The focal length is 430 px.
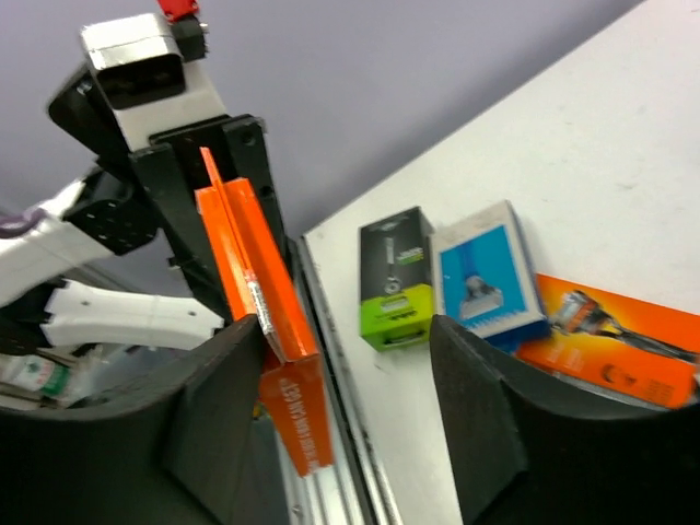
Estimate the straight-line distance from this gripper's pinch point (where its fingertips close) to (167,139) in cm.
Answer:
15.6

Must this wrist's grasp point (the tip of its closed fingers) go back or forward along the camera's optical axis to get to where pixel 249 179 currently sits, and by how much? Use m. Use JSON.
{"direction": "forward", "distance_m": 0.101}

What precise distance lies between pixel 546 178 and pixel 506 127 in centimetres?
14.0

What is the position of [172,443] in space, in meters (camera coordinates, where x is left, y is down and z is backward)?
(0.032, 0.033, -0.077)

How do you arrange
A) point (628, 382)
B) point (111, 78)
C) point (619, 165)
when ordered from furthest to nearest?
point (619, 165), point (628, 382), point (111, 78)

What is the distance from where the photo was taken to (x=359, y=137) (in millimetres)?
748

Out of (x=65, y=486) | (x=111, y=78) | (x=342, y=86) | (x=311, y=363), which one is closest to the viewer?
(x=65, y=486)

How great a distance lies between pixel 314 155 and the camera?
0.747 meters

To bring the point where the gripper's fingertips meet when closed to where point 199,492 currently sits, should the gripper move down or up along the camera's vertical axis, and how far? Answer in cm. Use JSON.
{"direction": "down", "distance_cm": 3.0}

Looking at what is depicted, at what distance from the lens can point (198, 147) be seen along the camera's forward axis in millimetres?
246

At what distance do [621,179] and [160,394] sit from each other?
1.955ft

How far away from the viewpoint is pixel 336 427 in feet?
1.759

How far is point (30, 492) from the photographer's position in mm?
49

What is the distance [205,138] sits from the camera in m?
0.245

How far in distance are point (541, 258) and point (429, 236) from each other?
14.5cm

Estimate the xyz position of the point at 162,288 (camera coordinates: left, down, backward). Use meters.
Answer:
(0.360, 0.053, -0.833)

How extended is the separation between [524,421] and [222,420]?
2.81 inches

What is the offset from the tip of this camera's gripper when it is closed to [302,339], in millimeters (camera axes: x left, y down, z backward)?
(13, 9, -2)

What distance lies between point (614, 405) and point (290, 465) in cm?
53.8

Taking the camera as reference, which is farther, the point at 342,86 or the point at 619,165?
the point at 342,86

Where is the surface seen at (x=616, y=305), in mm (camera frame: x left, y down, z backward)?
(-267, 44, -424)

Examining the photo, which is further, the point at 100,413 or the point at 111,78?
the point at 111,78

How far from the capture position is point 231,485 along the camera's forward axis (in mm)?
113

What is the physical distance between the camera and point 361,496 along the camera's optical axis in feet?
1.552

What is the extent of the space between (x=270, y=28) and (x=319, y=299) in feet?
1.317

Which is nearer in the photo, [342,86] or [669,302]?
[669,302]

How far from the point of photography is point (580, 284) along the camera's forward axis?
1.575ft
